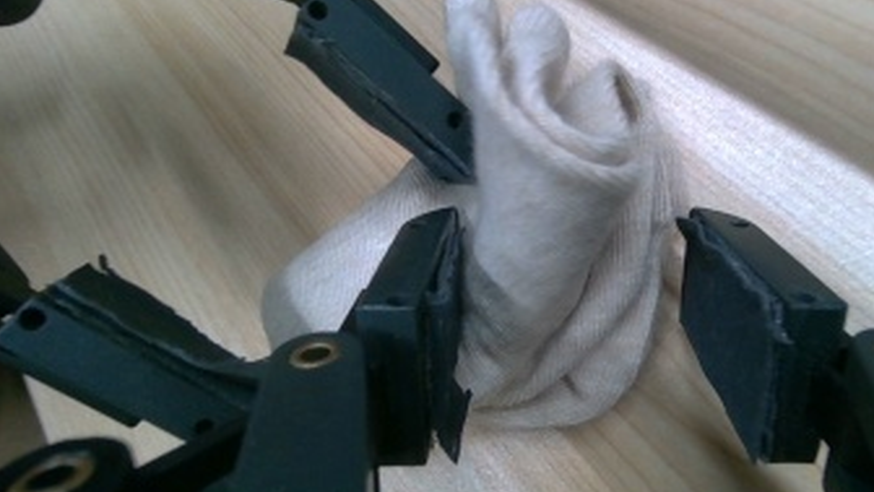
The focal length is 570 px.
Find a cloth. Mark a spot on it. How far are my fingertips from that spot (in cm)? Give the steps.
Where the fingertips would meet: at (569, 248), depth: about 11.2 cm
Cloth: at (568, 206), depth: about 7.4 cm
Forward = object depth - fingertip depth = 7.4 - 11.2 = -3.8 cm
Right of the fingertips: about -0.3 cm
Down from the fingertips: about -0.8 cm
Straight-line distance = sqrt(forward^2 + right^2 + down^2) = sqrt((-3.8)^2 + (-0.3)^2 + (-0.8)^2) = 3.9 cm
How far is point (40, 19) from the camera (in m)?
0.217
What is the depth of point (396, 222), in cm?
9.7
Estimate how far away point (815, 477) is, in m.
0.094
